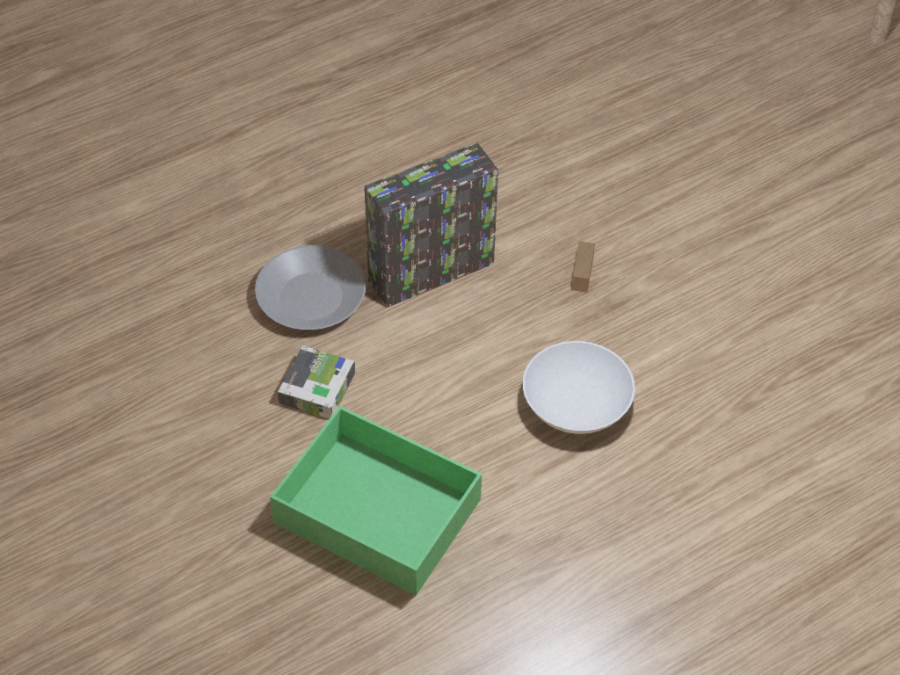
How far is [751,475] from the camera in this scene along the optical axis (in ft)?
7.44

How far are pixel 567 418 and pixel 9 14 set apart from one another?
3.943 ft

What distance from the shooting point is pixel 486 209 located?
239.1cm

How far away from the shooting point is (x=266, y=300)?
2.43 metres

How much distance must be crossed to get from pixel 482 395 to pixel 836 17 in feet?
3.23

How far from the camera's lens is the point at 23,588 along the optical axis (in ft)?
7.05

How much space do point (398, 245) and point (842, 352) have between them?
2.093 ft

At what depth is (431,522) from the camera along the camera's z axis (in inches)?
87.16

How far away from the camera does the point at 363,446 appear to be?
7.505 ft

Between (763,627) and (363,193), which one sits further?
(363,193)

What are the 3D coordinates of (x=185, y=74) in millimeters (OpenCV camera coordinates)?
(-423, -420, 2738)

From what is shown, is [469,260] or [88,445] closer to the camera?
[88,445]

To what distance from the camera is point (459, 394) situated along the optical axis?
7.700 ft

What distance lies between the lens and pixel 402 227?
232.6 cm

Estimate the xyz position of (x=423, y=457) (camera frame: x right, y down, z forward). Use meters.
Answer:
(-0.035, 0.156, 2.233)

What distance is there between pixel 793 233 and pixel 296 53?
84.7 centimetres

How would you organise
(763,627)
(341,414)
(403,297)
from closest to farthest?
1. (763,627)
2. (341,414)
3. (403,297)

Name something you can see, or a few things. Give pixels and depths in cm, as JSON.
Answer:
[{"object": "box", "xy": [431, 224], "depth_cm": 235.3}, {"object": "plate", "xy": [310, 287], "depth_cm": 245.7}]
